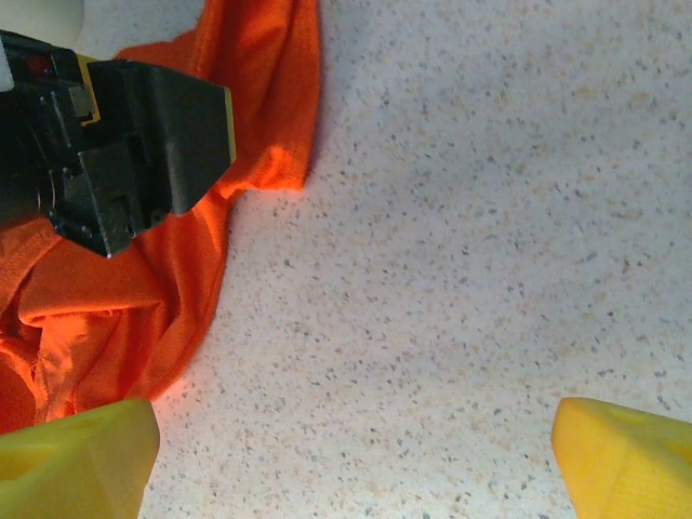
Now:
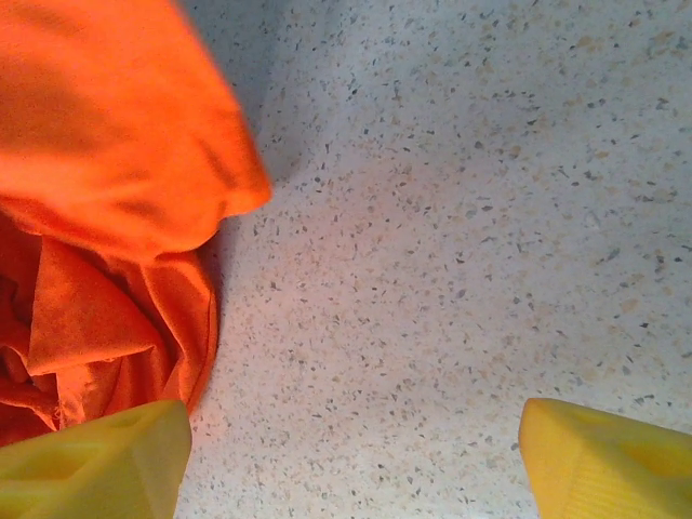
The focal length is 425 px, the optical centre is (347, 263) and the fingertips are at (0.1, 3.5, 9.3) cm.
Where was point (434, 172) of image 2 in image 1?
[450, 177]
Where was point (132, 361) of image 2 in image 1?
[132, 315]
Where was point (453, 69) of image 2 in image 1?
[475, 96]
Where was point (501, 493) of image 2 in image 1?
[481, 452]
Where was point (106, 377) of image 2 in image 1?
[101, 331]
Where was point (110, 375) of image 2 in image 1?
[106, 329]
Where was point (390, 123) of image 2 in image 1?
[416, 133]
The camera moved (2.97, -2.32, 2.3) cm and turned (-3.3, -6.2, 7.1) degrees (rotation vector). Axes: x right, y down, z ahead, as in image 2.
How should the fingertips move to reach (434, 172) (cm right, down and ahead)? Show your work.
Same point in image 1: (450, 177)
Lens distortion: small
Without the rotation = (450, 177) rotated by (3.3, 6.2, -7.1) degrees = (488, 132)
Shift in x = 488 - 434 = 54 px
Pixels from centre = 488 - 347 = 141 px
Depth = (focal length · move right - pixels from centre · move ahead) / shift = (425 · 2.97 - 141 · 2.3) / 54 = (1262.25 - 324.3) / 54 = 937.95 / 54 = 17.4 cm
Right of the camera = (x - centre x) · depth / focal length = (434 - 347) · 17.4 / 425 = 3.6 cm
Down from the camera = (y - centre y) · depth / focal length = (172 - 263) · 17.4 / 425 = -3.7 cm
From the fingertips = (right, down, depth) - fingertips = (3.6, -3.7, 17.4) - (0.1, 3.5, 9.3) = (3.5, -7.2, 8.1) cm
Between the fingers? no
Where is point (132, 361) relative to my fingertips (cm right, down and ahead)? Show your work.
Same point in image 1: (132, 315)
Lens distortion: small
Without the rotation = (132, 315) rotated by (3.3, 6.2, -7.1) degrees = (194, 311)
Shift in x = 194 - 132 = 62 px
Pixels from centre = 194 - 347 = -153 px
Depth = (focal length · move right - pixels from centre · move ahead) / shift = (425 · 2.97 - (-153) · 2.3) / 62 = (1262.25 - (-351.9)) / 62 = 1614.15 / 62 = 26.0 cm
Right of the camera ≈ -13.3 cm
Down from the camera ≈ 6.1 cm
From the fingertips = (right, down, depth) - fingertips = (-13.3, 6.1, 26.0) - (0.1, 3.5, 9.3) = (-13.4, 2.6, 16.7) cm
Between the fingers? no
